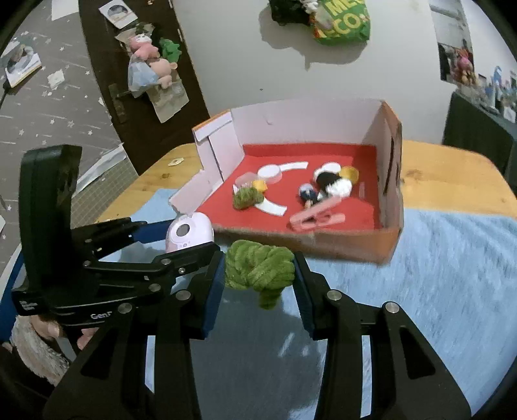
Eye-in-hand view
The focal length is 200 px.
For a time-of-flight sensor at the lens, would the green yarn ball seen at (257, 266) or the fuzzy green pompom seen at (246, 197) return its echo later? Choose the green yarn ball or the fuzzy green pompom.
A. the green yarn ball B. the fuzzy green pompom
B. the fuzzy green pompom
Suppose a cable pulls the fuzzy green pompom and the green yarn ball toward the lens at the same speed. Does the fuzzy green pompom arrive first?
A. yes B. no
B. no
